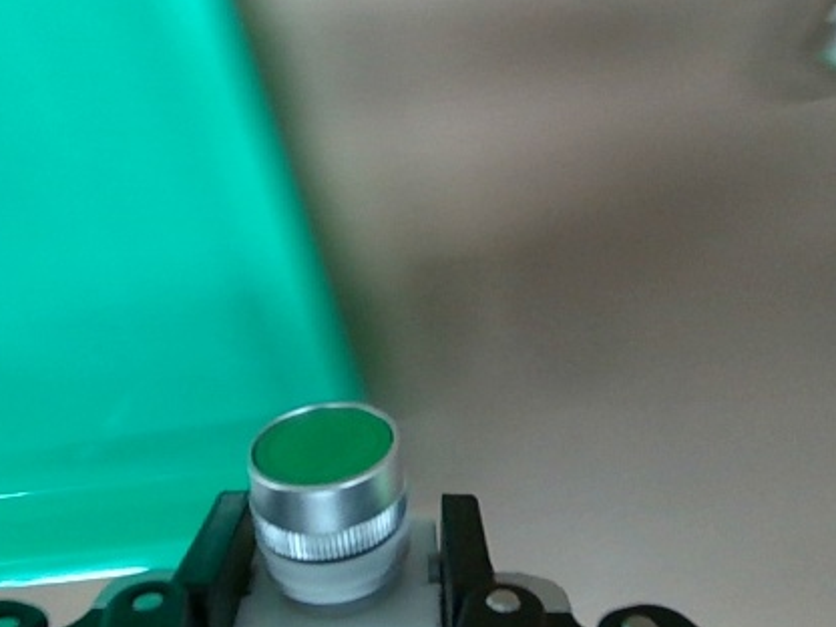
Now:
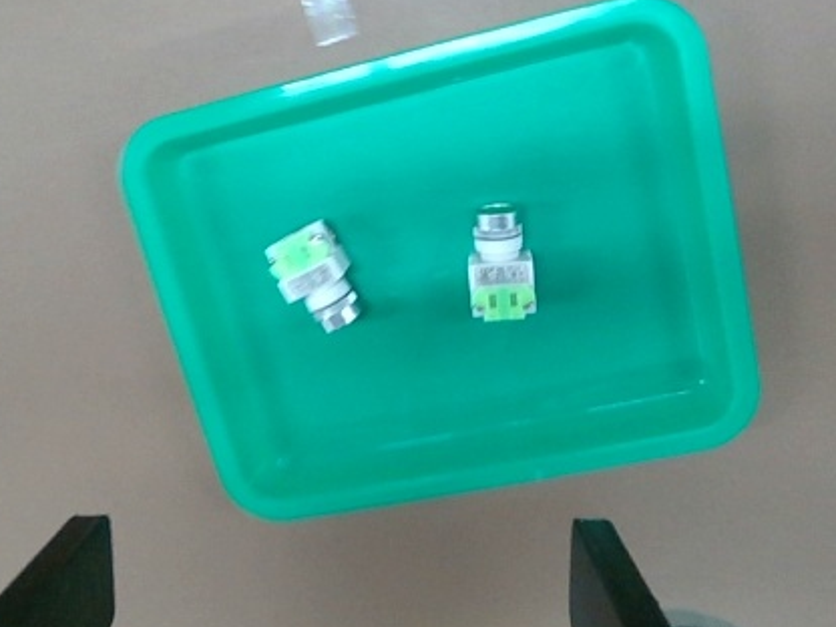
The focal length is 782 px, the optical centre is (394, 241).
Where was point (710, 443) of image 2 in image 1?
hidden
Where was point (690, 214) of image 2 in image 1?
[245, 217]
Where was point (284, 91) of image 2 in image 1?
out of view
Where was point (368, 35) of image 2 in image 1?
out of view
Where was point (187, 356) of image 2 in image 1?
out of view
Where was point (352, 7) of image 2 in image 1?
out of view
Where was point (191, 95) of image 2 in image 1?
out of view
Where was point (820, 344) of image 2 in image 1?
[496, 413]
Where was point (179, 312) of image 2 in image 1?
out of view
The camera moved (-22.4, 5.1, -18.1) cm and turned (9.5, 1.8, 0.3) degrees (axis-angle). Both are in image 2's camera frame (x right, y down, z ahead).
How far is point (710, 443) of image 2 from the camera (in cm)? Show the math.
In image 1: hidden, so can't triangulate
Depth: about 45.1 cm
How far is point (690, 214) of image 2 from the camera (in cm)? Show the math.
In image 1: (245, 217)
Lens distortion: small
Corrected for the turn = (245, 217) rotated by (-9.5, -1.8, -0.3) degrees = (218, 348)
Disparity in x = 218 - 690 = -472 px
Pixels from centre = 218 - 394 = -176 px
Depth = (focal length * move right - pixels from centre * move ahead) / disparity = (782 * (-22.4) - (-176) * (-18.1)) / (-472) = (-17516.8 - 3185.6) / (-472) = -20702.4 / (-472) = 43.9 cm
